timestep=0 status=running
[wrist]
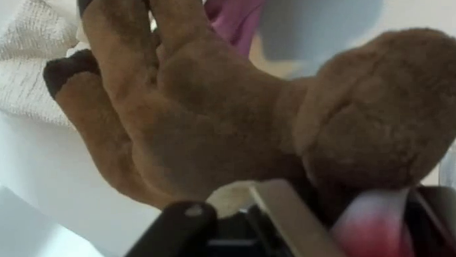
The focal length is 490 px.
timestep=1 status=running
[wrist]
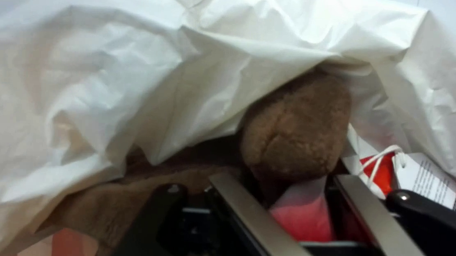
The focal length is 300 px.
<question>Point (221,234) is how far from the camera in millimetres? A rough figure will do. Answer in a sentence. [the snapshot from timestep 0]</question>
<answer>The range from the camera to point (221,234) is 116 millimeters.</answer>
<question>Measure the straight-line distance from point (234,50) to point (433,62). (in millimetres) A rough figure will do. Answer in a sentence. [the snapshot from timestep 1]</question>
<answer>The real-world distance between point (234,50) and point (433,62) is approximately 94 millimeters.</answer>
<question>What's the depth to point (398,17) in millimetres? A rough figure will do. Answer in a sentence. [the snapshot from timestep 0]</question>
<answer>The image puts point (398,17) at a depth of 449 millimeters.</answer>
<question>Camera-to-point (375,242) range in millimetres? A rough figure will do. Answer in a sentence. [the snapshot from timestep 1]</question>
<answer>The range from the camera to point (375,242) is 86 millimeters.</answer>
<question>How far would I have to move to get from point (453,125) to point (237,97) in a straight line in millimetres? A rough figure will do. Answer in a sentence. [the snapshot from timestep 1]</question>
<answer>The real-world distance between point (453,125) and point (237,97) is approximately 102 millimeters.</answer>
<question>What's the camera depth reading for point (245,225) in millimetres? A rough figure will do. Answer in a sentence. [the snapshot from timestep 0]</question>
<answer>The estimated depth of point (245,225) from the camera is 123 millimeters.</answer>
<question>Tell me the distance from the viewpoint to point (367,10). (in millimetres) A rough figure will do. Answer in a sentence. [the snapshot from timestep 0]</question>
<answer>The camera is separated from point (367,10) by 454 millimeters.</answer>
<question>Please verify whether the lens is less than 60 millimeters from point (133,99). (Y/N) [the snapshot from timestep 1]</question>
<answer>N</answer>
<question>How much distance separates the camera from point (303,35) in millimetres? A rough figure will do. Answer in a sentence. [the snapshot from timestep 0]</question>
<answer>In camera coordinates, point (303,35) has a depth of 488 millimeters.</answer>
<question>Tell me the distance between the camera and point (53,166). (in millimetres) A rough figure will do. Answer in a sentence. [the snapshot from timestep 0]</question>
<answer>The image puts point (53,166) at a depth of 723 millimeters.</answer>
